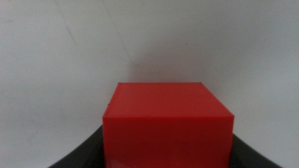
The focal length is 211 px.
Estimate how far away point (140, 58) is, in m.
0.126
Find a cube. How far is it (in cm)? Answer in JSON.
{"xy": [167, 124], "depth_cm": 7.9}
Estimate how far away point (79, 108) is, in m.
0.129
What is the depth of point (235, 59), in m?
0.131
